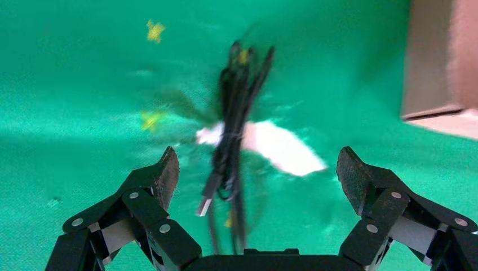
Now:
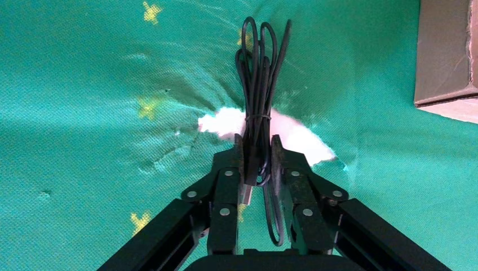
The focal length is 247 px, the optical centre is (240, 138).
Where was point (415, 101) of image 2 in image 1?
[402, 116]
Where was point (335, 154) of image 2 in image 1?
[327, 165]
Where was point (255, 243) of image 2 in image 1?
hidden
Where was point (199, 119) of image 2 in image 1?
[197, 132]
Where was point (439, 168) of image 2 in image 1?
[426, 181]
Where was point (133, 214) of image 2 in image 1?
hidden
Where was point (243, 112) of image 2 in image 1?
hidden
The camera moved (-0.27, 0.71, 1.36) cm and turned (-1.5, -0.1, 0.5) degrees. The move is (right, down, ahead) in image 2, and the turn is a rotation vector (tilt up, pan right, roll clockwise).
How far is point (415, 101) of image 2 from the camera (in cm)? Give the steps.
In image 1: (402, 116)
Lens distortion: small
With the camera's turn undone = (402, 116) rotated by (1.5, 0.1, -0.5) degrees = (403, 108)
Parallax in x = 403 − 415 = -12 px
Pixels from centre = 403 − 240 = 163 px
Depth = (focal length × move right − pixels from centre × move ahead) ÷ parallax = (247 × (-0.27) − 163 × 1.36) ÷ (-12) = (-66.69 − 221.68) ÷ (-12) = -288.37 ÷ (-12) = 24.0 cm
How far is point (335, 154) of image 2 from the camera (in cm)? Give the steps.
In image 1: (327, 165)
Lens distortion: small
With the camera's turn undone = (327, 165) rotated by (1.5, 0.1, -0.5) degrees = (327, 158)
Parallax in x = 327 − 335 = -8 px, too small to triangulate
Estimated depth ≈ 21.2 cm
